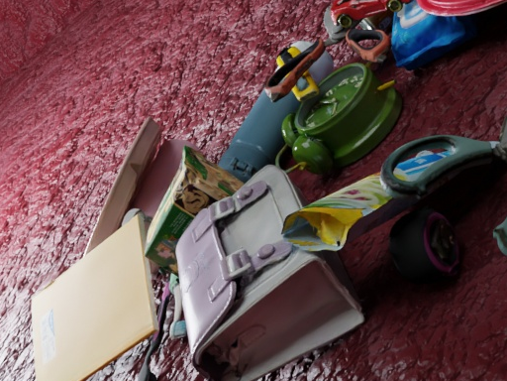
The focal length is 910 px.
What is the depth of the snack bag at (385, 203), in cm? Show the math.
Opposite edges: (292, 244), (490, 142)
Actual size across the view ≈ 18.7 cm
Size in pixels = √((490 − 292)² + (244 − 142)²) = 223 px
Depth = focal length × actual size / size in pixels = 910 × 18.7 / 223 = 76.3 cm
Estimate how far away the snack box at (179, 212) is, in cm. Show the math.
Opposite edges: (214, 163), (149, 259)
Actual size across the view ≈ 12.3 cm
Size in pixels = √((214 − 149)² + (259 − 163)²) = 116 px
Depth = focal length × actual size / size in pixels = 910 × 12.3 / 116 = 96.5 cm
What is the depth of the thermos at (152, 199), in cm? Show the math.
Opposite edges: (192, 145), (147, 249)
Actual size across the view ≈ 14.2 cm
Size in pixels = √((192 − 147)² + (249 − 145)²) = 113 px
Depth = focal length × actual size / size in pixels = 910 × 14.2 / 113 = 114.4 cm
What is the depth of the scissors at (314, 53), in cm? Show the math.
Opposite edges: (265, 83), (391, 37)
Actual size across the view ≈ 15.3 cm
Size in pixels = √((391 − 265)² + (83 − 37)²) = 134 px
Depth = focal length × actual size / size in pixels = 910 × 15.3 / 134 = 103.9 cm
